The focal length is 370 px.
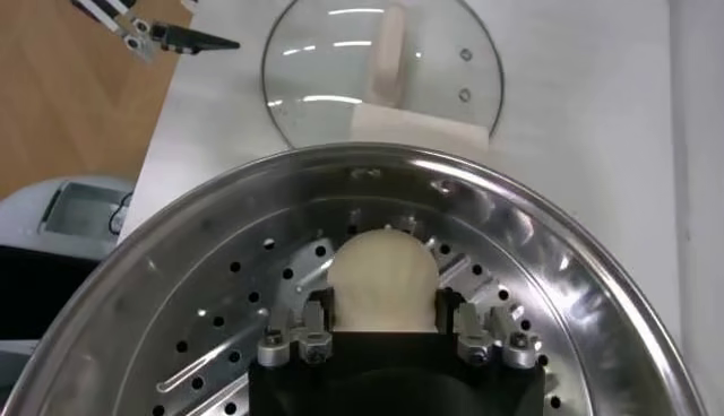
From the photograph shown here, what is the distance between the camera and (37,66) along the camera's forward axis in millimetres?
1171

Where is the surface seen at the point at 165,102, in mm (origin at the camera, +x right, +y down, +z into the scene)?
(-227, -121, 417)

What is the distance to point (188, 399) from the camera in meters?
0.22

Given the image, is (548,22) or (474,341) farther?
(548,22)

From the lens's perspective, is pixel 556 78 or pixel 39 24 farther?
pixel 39 24

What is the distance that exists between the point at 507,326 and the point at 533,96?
1.192 ft

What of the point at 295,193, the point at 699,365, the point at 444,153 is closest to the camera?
the point at 444,153

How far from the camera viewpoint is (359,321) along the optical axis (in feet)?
0.70

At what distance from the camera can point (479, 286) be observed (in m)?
0.24

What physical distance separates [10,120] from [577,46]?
4.970 feet

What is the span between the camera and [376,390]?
5.01 inches

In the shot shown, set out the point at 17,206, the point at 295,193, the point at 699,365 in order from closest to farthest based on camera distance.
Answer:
the point at 295,193
the point at 699,365
the point at 17,206

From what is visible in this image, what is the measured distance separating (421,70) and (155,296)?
1.203 ft

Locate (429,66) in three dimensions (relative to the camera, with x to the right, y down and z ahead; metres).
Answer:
(0.076, -0.172, 0.444)

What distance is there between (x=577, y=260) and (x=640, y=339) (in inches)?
1.71

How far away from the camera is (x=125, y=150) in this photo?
44.45 inches

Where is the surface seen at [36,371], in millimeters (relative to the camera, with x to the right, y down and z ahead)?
(-134, 66, 150)

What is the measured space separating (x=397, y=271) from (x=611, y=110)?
15.43 inches

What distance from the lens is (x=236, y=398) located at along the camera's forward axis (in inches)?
8.53

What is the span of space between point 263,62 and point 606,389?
17.22 inches

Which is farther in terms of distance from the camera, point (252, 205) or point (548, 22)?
point (548, 22)

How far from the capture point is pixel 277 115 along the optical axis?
419mm

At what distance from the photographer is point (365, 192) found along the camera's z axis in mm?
232
